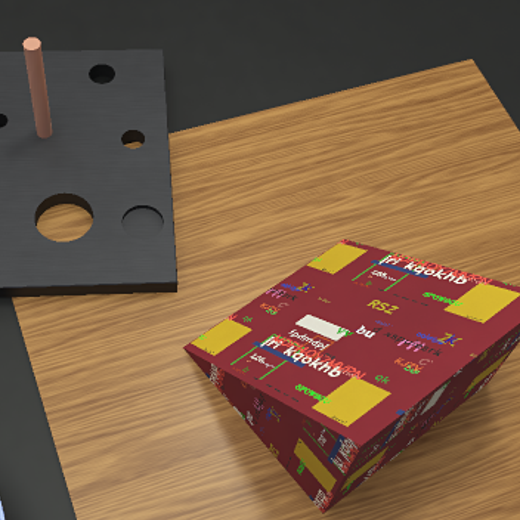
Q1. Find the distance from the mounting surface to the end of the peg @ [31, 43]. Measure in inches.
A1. 2.7

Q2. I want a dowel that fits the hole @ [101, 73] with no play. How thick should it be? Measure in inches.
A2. 0.6

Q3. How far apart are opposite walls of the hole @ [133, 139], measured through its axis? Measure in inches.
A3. 0.5

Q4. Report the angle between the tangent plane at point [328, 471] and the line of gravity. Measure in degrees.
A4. 0

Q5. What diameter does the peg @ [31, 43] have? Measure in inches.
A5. 0.3

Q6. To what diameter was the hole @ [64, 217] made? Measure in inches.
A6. 1.2

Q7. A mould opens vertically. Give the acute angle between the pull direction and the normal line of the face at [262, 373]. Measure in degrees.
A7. 40

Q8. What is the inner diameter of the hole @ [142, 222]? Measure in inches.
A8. 0.9

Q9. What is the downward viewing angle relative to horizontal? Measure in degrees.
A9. 57

